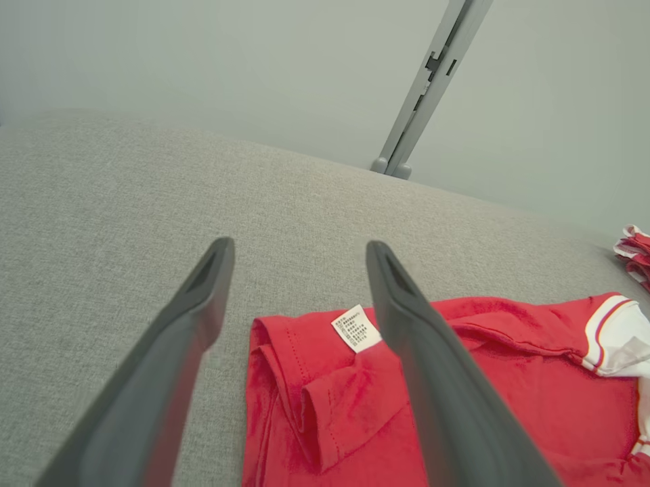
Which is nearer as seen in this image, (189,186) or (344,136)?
(189,186)

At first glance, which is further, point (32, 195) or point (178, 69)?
point (178, 69)

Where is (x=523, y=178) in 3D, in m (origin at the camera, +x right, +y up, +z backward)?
(0.540, 0.180, -0.941)

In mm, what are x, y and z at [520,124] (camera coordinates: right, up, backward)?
(479, 295, -839)

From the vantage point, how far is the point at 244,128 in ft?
2.58

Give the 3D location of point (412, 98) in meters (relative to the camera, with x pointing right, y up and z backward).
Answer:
(0.204, 0.341, -0.778)

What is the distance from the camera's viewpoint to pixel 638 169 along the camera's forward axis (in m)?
0.94

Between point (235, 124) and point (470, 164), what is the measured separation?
62.1 centimetres

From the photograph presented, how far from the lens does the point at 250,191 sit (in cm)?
34.4

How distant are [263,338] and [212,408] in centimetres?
5.2

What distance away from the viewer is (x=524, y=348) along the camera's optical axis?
0.27 metres

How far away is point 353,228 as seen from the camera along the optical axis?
35.1 cm

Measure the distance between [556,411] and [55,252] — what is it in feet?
1.30

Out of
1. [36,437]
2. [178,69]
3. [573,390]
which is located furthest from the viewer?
[178,69]

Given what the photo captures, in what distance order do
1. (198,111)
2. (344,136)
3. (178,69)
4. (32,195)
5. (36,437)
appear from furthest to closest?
(344,136) → (198,111) → (178,69) → (32,195) → (36,437)

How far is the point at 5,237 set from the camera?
0.22 meters

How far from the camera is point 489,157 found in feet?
2.93

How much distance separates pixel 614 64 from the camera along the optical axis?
0.76 metres

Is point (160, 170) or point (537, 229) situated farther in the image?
point (537, 229)

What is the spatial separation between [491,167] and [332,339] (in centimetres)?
85.5

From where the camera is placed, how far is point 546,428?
251mm

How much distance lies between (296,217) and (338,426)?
0.20 meters

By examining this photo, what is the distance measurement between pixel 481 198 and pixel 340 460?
0.94 m
